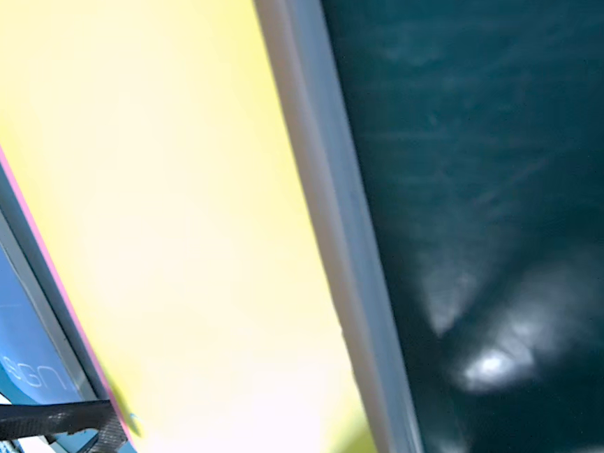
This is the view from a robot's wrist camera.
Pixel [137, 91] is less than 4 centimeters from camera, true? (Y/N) N
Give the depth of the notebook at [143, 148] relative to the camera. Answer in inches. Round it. 4 inches
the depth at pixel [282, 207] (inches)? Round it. 3 inches
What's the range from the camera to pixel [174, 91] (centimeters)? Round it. 8 centimeters
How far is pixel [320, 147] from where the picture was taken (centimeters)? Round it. 7 centimeters
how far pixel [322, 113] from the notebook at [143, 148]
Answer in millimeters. 40 millimeters
